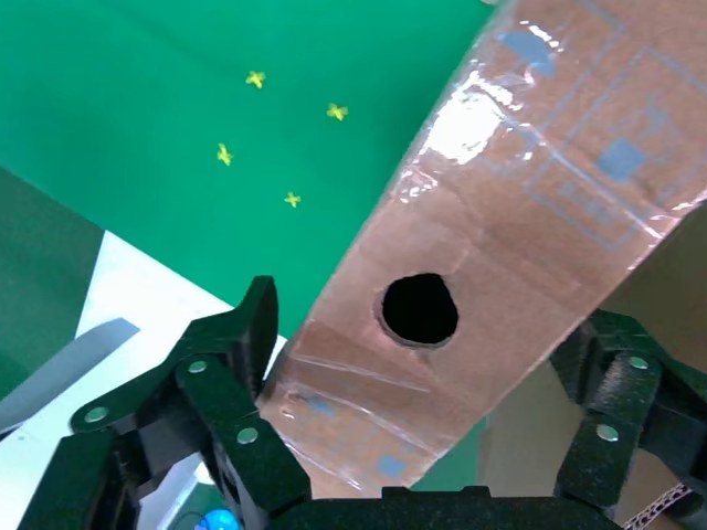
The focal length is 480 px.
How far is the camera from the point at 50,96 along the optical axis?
1.323 ft

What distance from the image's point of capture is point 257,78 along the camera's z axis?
1.131ft

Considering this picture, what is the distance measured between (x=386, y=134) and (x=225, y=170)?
133mm

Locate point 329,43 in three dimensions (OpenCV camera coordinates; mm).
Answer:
(-15, -147, 321)

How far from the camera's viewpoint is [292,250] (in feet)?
1.30

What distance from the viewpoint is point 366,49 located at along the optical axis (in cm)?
31.6

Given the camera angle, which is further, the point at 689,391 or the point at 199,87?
the point at 199,87

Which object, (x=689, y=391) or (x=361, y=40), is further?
(x=361, y=40)

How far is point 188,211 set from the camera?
0.41 m

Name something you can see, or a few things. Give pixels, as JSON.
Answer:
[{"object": "box", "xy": [570, 166]}]

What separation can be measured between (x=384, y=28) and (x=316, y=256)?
0.17 metres

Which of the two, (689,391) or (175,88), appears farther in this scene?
(175,88)

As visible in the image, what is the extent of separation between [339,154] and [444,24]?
11.0 centimetres

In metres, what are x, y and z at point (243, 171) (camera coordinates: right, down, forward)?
(-0.085, -0.072, 0.380)

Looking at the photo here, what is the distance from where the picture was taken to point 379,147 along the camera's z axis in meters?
0.34

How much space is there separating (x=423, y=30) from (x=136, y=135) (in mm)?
241

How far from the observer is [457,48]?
29.9 cm

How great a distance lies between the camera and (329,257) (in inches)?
15.31
